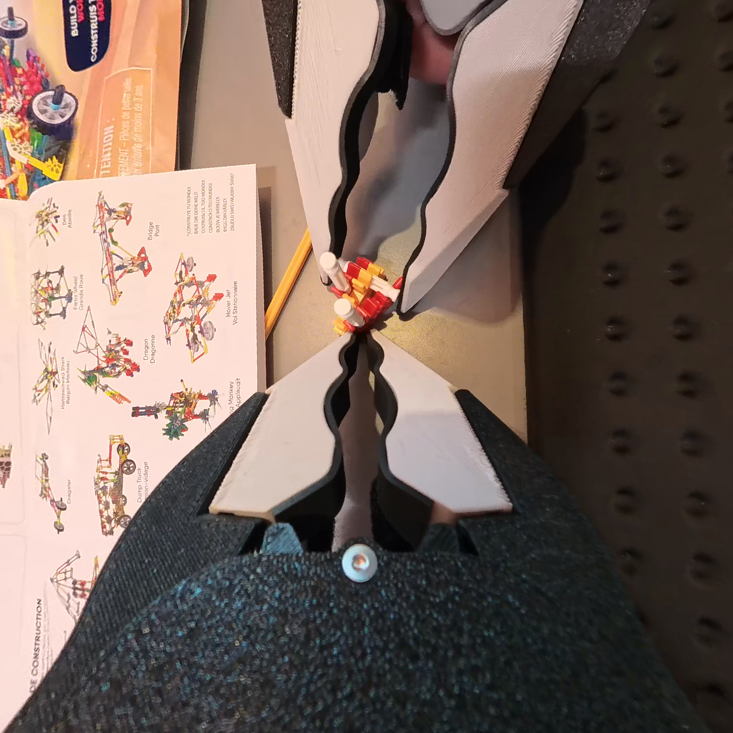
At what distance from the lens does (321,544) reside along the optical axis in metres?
0.148

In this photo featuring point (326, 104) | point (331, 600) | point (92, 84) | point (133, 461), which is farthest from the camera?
point (92, 84)

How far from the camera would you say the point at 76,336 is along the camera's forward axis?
15.8 centimetres

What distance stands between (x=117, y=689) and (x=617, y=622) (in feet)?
0.233

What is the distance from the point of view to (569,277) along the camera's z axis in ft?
0.414

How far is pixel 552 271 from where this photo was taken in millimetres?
130

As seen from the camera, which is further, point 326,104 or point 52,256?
point 52,256

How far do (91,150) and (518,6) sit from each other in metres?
0.210

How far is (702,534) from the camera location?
0.110 meters

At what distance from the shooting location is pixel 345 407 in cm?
10.6

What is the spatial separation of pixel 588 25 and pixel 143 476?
0.729ft

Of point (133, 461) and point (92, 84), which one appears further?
point (92, 84)

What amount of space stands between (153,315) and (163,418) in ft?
0.168

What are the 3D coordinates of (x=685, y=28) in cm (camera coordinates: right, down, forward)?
(12.9, -13.7, 12.4)

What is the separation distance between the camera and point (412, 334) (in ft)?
0.495

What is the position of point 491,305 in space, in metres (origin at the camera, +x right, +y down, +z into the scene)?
(0.060, -0.029, 0.147)

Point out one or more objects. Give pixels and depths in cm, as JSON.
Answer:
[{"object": "grey tabletop", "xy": [456, 357], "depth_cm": 14.7}, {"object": "dark studded mat", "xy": [634, 357], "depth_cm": 11.9}, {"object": "open booklet", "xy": [139, 317], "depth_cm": 15.4}, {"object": "orange printed pack", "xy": [119, 79], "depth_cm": 16.4}, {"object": "yellow rod", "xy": [289, 277], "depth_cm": 15.6}]

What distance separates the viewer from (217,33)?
0.585 feet
